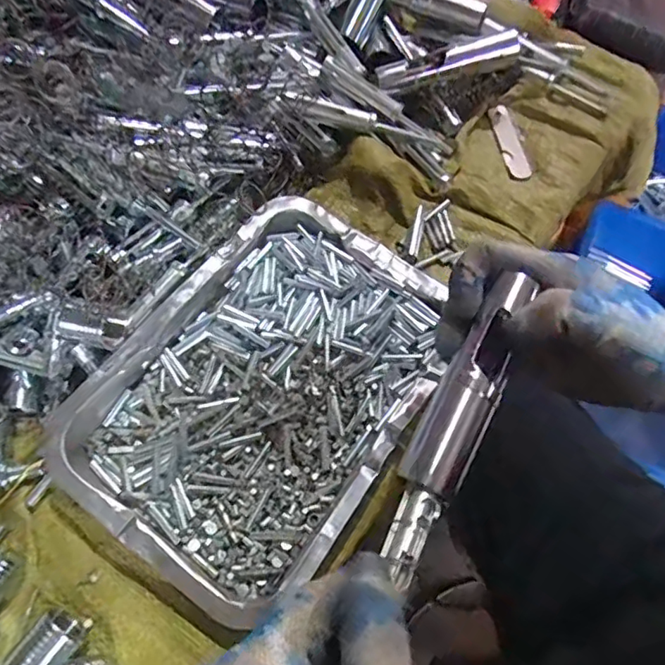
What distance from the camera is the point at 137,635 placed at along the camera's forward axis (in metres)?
0.307

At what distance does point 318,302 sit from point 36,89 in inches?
10.46

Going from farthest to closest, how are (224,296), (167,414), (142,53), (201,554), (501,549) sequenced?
1. (501,549)
2. (142,53)
3. (224,296)
4. (167,414)
5. (201,554)

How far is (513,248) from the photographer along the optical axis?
0.928 feet

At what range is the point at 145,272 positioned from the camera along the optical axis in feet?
1.226

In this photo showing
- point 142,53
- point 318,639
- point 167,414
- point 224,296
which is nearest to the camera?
point 318,639

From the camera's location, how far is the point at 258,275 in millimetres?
394

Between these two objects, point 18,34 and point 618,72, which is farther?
point 618,72

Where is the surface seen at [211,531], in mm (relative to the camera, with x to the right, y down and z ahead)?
(-73, 121, 325)

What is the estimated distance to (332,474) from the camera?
343 mm

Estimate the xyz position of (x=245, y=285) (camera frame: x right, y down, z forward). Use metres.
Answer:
(-0.063, -0.034, 0.389)

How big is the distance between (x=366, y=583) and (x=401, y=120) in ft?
1.258

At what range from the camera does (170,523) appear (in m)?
0.323

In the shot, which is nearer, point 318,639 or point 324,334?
point 318,639

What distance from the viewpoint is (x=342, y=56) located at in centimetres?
47.1

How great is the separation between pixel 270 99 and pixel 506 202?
0.683ft

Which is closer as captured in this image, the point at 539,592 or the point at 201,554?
the point at 201,554

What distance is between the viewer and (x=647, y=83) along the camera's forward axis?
0.506 m

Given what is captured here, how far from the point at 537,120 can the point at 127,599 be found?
1.601 ft

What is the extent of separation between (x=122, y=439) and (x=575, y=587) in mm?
376

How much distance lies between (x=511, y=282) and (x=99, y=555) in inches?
11.38

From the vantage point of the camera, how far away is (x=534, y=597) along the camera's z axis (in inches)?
17.75

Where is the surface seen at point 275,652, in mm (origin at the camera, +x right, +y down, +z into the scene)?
(-19, 105, 177)
